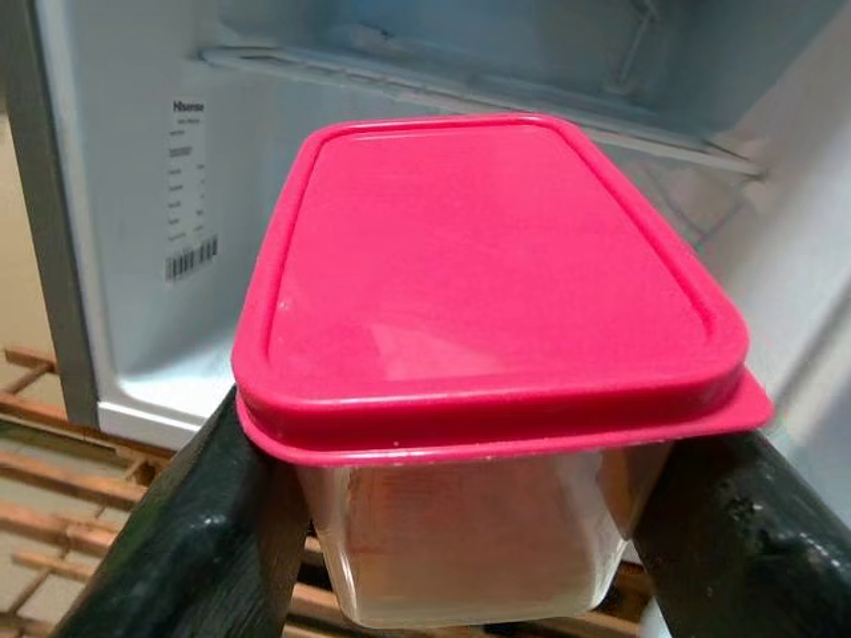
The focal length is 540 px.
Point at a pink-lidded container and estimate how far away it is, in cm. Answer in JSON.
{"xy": [483, 338], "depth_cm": 6.5}
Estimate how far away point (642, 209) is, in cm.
8.5
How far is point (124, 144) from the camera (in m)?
0.28
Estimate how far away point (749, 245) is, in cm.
31.6
